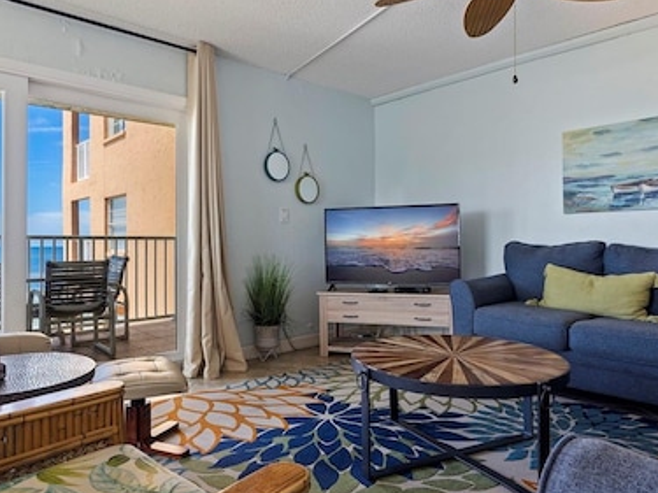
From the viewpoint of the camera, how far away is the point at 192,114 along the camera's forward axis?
3.42 meters

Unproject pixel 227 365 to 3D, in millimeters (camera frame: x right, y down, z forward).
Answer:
(-791, 916, 3496)

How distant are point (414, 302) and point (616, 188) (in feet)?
5.44

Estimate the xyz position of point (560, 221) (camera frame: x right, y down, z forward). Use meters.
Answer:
(1.80, -0.19, 3.67)

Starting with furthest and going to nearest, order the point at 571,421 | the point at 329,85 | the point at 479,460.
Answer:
the point at 329,85, the point at 571,421, the point at 479,460

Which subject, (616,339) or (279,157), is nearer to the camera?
(616,339)

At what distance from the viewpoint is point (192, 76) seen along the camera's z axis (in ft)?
11.2

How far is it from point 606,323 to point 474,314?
0.78 meters

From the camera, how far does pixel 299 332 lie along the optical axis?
13.9 ft

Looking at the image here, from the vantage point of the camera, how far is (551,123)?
146 inches

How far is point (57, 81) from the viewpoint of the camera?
111 inches

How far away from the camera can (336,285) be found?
14.0ft

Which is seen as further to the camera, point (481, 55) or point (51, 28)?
point (481, 55)

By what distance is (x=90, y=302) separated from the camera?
11.7ft

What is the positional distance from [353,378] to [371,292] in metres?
0.87

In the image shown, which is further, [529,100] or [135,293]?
[135,293]

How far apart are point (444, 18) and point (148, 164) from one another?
3.44 m

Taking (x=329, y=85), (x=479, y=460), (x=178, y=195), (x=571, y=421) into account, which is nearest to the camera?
(x=479, y=460)

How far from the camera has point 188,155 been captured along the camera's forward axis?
3.49m

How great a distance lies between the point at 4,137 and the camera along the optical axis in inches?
105

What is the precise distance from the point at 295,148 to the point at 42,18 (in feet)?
6.97

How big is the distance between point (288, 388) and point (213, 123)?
2017mm

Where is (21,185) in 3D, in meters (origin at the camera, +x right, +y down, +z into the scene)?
(-1.88, -0.38, 2.72)
